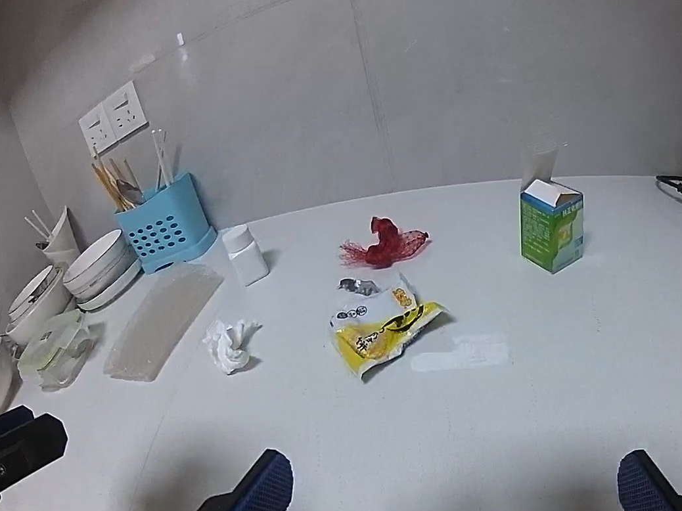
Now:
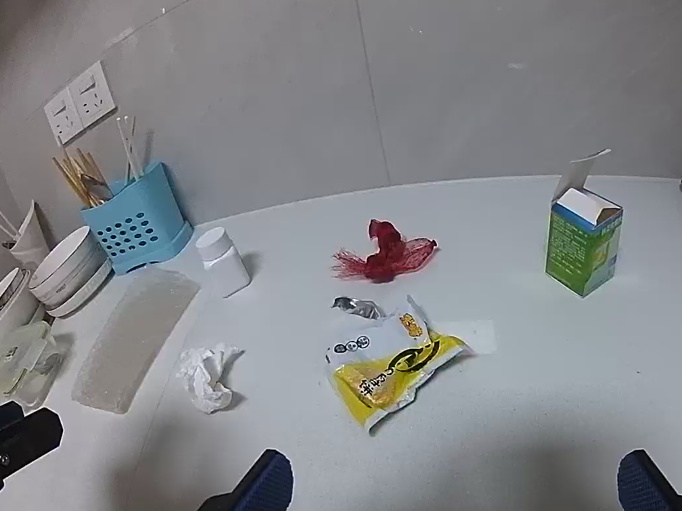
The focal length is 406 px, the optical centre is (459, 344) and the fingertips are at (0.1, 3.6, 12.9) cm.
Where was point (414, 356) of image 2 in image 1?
[403, 318]
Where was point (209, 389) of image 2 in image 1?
[231, 350]
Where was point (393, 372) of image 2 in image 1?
[384, 330]
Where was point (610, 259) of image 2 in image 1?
[576, 239]
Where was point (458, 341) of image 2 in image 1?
[438, 305]
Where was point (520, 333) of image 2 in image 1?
[496, 303]
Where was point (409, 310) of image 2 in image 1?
[401, 285]
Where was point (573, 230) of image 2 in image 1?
[538, 213]
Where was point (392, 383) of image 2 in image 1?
[384, 340]
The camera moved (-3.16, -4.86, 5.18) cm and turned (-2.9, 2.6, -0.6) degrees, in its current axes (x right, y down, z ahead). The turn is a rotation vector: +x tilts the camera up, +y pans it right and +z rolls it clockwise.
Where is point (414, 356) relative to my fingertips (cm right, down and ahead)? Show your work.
Same point in image 1: (403, 318)
Lens distortion: small
With the camera's turn undone = (403, 318) rotated by (2.9, -2.6, 0.6) degrees = (384, 296)
Shift in y = 296 − 356 = -60 px
Pixels from centre = 296 − 344 = -48 px
Depth = (focal length × move down − pixels from centre × move ahead) / shift = (406 × (-4.86) − (-48) × 5.18) / (-60) = (-1973.16 − (-248.64)) / (-60) = -1724.52 / (-60) = 28.7 cm
Right of the camera = (x − centre x) × depth / focal length = (414 − 459) × 28.7 / 406 = -3.2 cm
Down from the camera = (y − centre y) × depth / focal length = (356 − 344) × 28.7 / 406 = 0.8 cm
Offset = (right, down, depth) − fingertips = (-3.2, 0.8, 28.7) − (0.1, 3.6, 12.9) = (-3.3, -2.8, 15.8) cm
Between the fingers? no
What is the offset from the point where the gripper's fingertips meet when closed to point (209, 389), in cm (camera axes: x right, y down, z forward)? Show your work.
Same point in image 1: (231, 350)
Lens distortion: too large to triangulate
Depth ≈ 28.1 cm
Right of the camera ≈ -20.1 cm
Down from the camera ≈ 3.6 cm
Offset = (right, down, depth) − fingertips = (-20.1, 3.6, 28.1) − (0.1, 3.6, 12.9) = (-20.2, 0.0, 15.2) cm
Between the fingers? no
